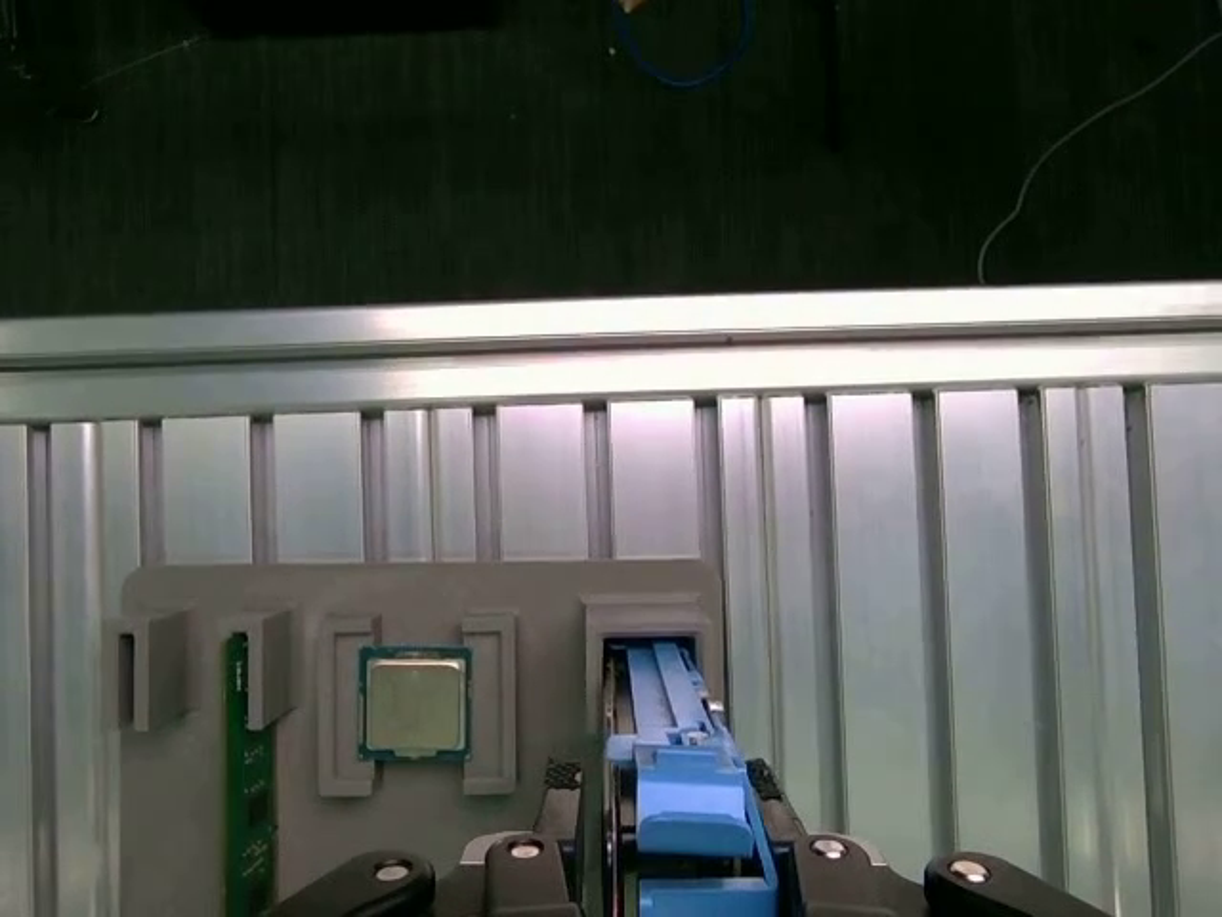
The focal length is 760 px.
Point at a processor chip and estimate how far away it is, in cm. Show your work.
Location: (413, 686)
Edges: (414, 648), (414, 757)
Size in the image = 757 - 648 = 109 px
Actual size ~ 3.5 cm
Distance from the camera = focal length * actual size / size in the image = 760 * 3.5 / 109 = 24.4 cm
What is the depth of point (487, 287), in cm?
110.0
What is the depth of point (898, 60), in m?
1.13
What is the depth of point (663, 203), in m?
1.11
